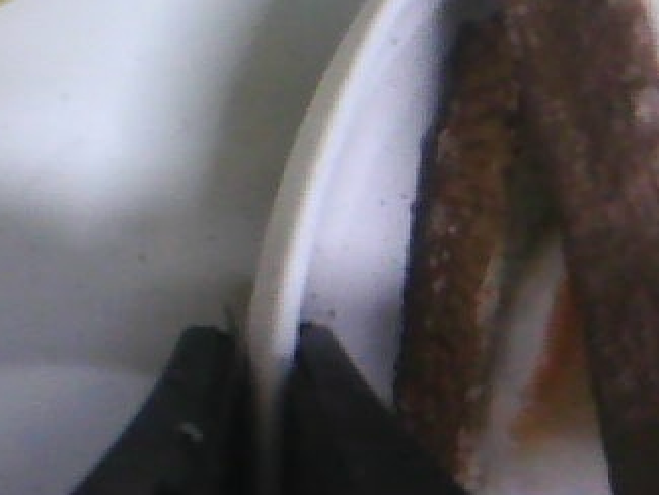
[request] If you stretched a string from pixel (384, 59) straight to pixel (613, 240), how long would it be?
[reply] 4.2 centimeters
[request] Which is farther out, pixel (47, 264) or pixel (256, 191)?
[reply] Pixel (256, 191)
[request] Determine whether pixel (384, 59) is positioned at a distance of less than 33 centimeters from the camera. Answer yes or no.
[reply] Yes
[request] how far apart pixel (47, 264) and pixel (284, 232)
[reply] 3.2 centimeters
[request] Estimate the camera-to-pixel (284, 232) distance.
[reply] 11.8 centimeters
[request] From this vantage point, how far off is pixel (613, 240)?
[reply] 13.3 centimeters
